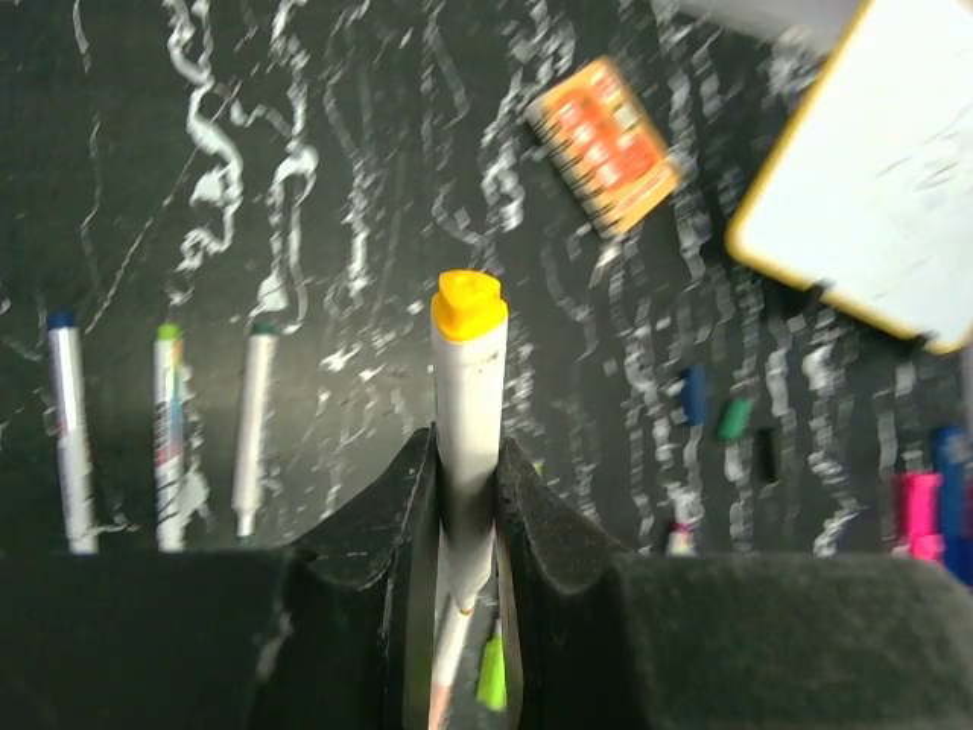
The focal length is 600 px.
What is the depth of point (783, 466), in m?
0.47
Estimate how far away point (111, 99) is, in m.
0.29
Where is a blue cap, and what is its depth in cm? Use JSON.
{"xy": [58, 320], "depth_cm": 26.6}
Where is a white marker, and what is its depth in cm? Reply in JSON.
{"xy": [467, 304], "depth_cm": 10.2}
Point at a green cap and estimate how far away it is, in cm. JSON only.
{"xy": [171, 330], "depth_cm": 28.3}
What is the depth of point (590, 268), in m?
0.41
